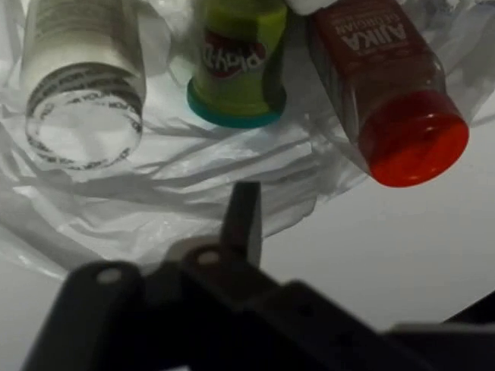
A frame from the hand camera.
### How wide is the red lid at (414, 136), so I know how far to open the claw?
4.1 cm or so.

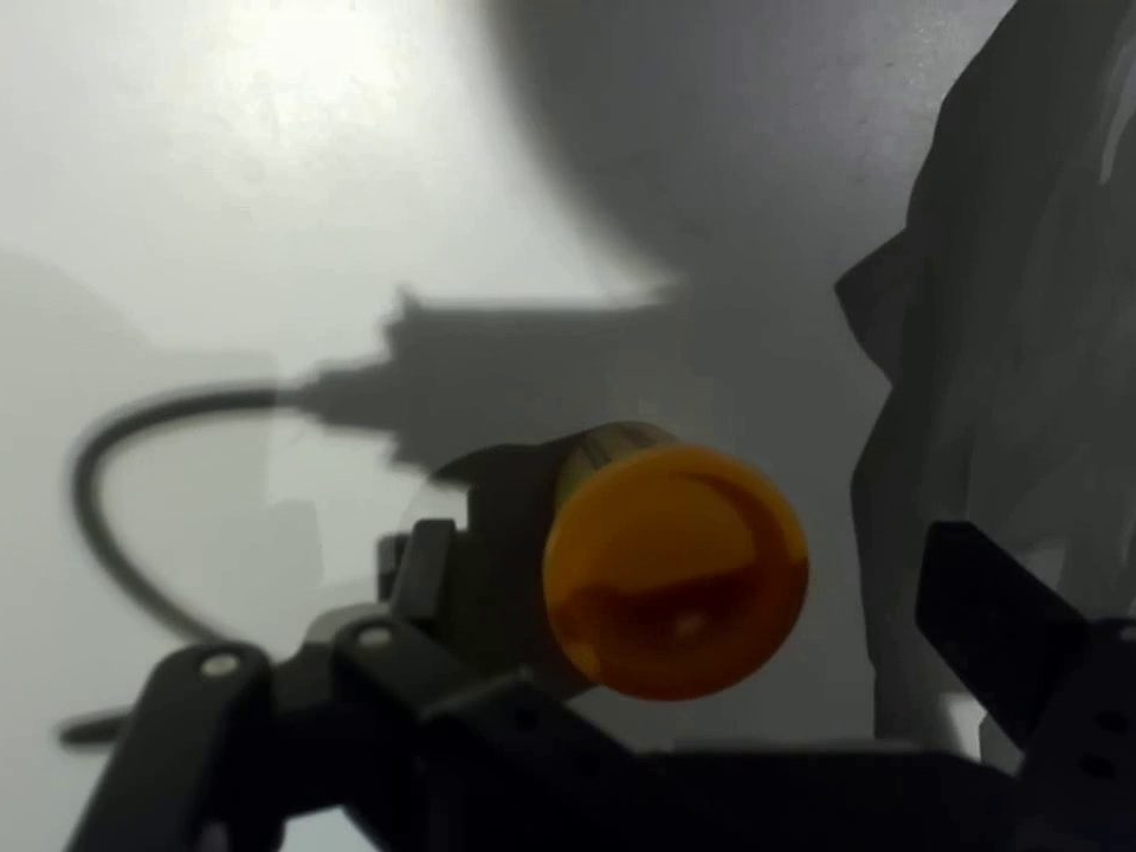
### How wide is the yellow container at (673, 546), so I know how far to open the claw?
5.1 cm or so.

